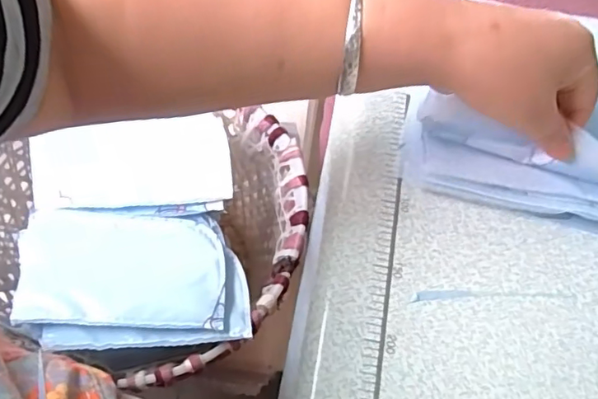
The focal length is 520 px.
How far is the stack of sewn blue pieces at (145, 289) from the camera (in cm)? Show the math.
Edges: (14, 290), (248, 289)
True size ≈ 24.5 cm
Size in the image = √((248 - 14)² + (290 - 289)²) = 234 px
Depth = focal length × true size / size in the image = 520 × 24.5 / 234 = 54.4 cm
